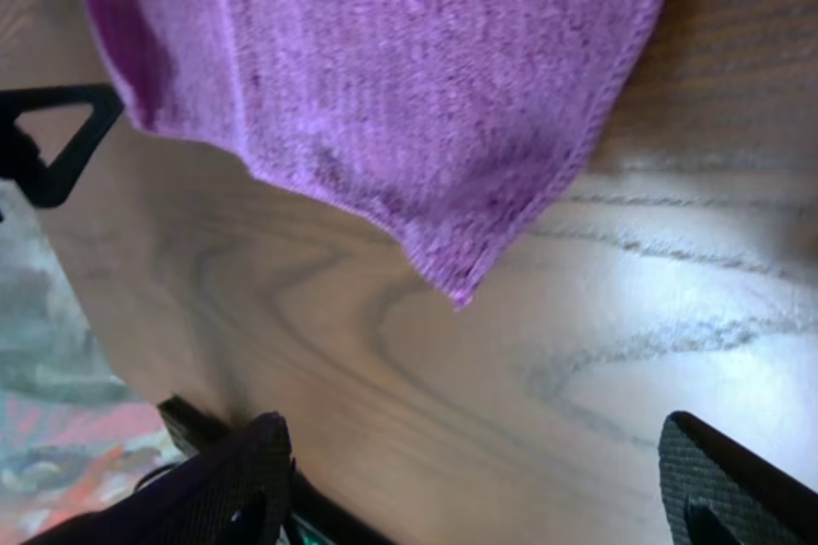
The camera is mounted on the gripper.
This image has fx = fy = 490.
What's the spacing between the jaw tips and the fluffy purple terry cloth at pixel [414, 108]? Roughly is fine.
Answer:
10 centimeters
